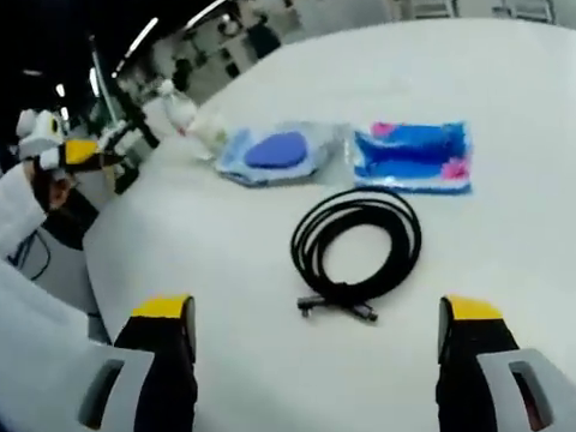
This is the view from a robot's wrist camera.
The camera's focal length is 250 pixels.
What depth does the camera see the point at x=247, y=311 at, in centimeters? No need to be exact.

Looks like 23 centimeters.

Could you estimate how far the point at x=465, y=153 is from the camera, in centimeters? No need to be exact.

Approximately 21 centimeters.

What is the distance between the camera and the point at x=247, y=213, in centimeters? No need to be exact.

Depth: 32 centimeters.

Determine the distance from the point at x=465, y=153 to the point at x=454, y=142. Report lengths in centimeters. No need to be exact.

It's about 2 centimeters.

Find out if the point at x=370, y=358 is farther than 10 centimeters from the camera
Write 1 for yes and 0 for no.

1

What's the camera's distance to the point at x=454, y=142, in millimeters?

Maybe 207 millimeters.

